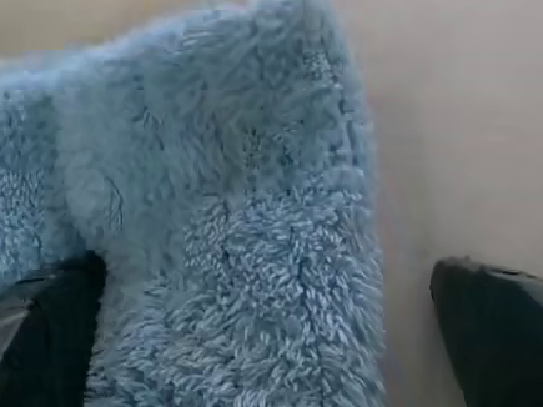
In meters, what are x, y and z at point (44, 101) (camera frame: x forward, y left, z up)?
(0.090, 0.043, 0.019)

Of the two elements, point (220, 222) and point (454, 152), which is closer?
point (220, 222)

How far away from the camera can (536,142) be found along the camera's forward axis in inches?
4.43

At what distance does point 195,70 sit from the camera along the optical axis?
0.084 metres

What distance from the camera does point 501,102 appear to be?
119mm

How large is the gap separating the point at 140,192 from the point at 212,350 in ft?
0.106

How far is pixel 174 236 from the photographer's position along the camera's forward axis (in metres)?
0.088

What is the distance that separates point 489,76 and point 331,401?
8.9 cm

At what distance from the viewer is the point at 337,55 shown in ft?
0.278

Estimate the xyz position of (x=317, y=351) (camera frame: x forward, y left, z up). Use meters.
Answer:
(0.073, -0.007, -0.022)

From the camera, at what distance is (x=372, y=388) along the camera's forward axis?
2.87 inches

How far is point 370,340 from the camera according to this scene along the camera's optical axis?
0.076m

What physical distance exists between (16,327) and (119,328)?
0.023m

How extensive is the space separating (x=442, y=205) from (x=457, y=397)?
0.039 meters

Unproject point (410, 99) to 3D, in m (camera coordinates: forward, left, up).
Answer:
(0.124, -0.033, 0.025)

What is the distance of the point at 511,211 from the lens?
10.6cm

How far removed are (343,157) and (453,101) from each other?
0.050m

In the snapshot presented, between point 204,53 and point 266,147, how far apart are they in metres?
0.019

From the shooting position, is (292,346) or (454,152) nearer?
(292,346)

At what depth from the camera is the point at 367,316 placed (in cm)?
7.8
